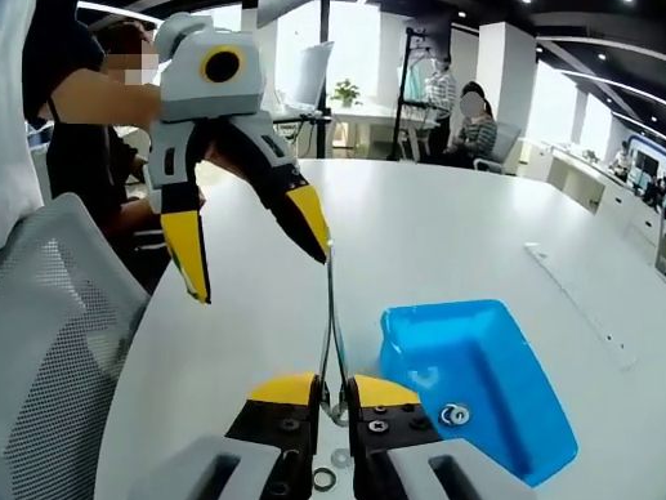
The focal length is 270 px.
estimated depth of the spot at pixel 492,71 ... 2923 millimetres.
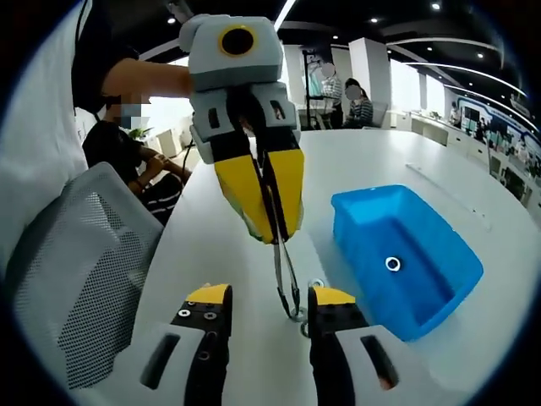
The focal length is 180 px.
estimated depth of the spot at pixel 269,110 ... 113 millimetres.
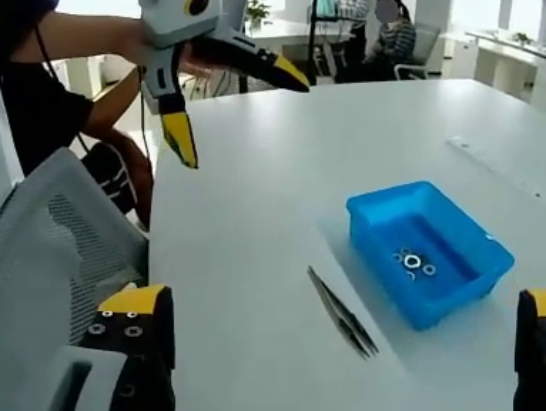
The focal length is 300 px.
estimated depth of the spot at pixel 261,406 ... 212 millimetres.
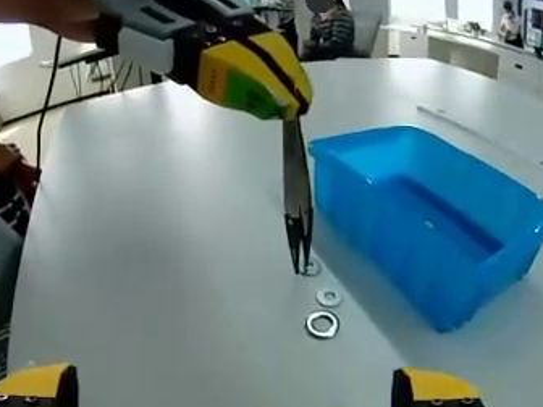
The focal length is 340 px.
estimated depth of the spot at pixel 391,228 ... 194 millimetres.
